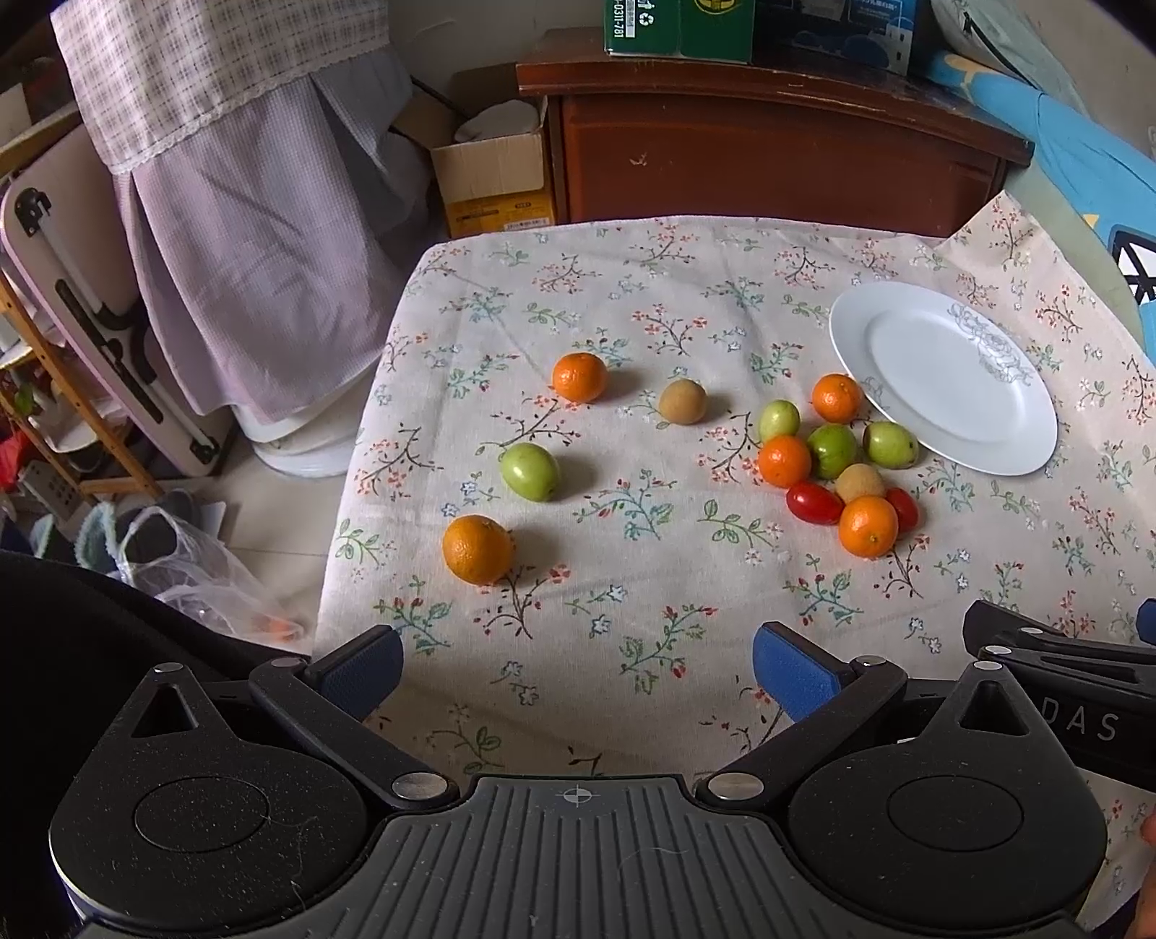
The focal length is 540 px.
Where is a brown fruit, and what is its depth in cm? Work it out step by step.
Pixel: (681, 401)
Endpoints: (659, 397), (706, 406)
Apparent size = √((706 - 659)² + (406 - 397)²) = 48 px
Physical size ≈ 2.9 cm
Distance from the camera = focal length × physical size / apparent size = 540 × 2.9 / 48 = 32.6 cm
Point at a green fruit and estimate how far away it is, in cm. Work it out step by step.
Pixel: (532, 472)
Endpoints: (503, 453), (556, 488)
Apparent size = √((556 - 503)² + (488 - 453)²) = 64 px
Physical size ≈ 3.5 cm
Distance from the camera = focal length × physical size / apparent size = 540 × 3.5 / 64 = 29.5 cm
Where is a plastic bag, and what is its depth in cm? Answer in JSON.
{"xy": [188, 571], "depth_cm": 48.8}
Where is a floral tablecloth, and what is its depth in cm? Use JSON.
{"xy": [651, 290], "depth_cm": 40.1}
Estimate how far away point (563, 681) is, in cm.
23.5
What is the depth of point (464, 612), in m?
0.258
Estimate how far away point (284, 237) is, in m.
0.466
